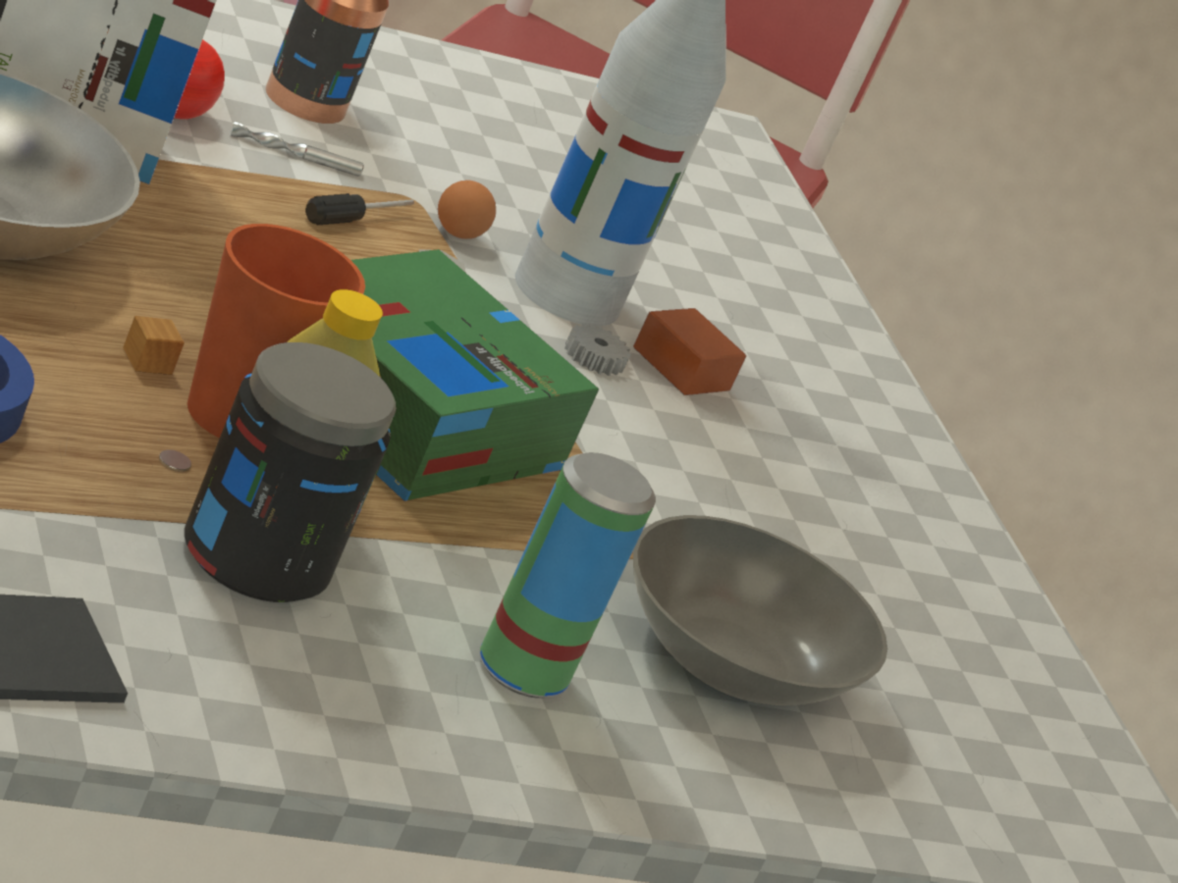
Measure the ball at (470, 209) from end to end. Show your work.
Real size ≈ 3.9 cm
Edges: (438, 209), (496, 209)
Size in pixels = 496 - 438 = 58 px
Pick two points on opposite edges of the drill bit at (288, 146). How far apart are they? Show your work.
Real size ≈ 9.3 cm
Edges: (231, 128), (362, 170)
Size in pixels = sqrt((362 - 231)^2 + (170 - 128)^2) = 138 px
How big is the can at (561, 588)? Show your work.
Real size ≈ 14.0 cm
Edges: (514, 691), (620, 460)
Size in pixels = sqrt((620 - 514)^2 + (691 - 460)^2) = 254 px
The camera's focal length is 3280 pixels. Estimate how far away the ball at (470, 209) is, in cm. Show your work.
Depth = focal length * real size / size in pixels = 3280 * 3.9 / 58 = 220.6 cm
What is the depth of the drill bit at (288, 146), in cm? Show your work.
Depth = focal length * real size / size in pixels = 3280 * 9.3 / 138 = 221.0 cm
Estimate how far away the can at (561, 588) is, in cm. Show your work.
Depth = focal length * real size / size in pixels = 3280 * 14.0 / 254 = 180.8 cm
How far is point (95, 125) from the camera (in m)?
2.036
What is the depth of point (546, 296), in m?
2.183
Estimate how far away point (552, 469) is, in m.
2.003
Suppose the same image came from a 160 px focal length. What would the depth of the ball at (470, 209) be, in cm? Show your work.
Depth = focal length * real size / size in pixels = 160 * 3.9 / 58 = 10.8 cm
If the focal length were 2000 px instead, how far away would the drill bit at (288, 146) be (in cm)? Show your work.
Depth = focal length * real size / size in pixels = 2000 * 9.3 / 138 = 134.8 cm
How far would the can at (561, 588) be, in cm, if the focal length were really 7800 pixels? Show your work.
Depth = focal length * real size / size in pixels = 7800 * 14.0 / 254 = 429.9 cm
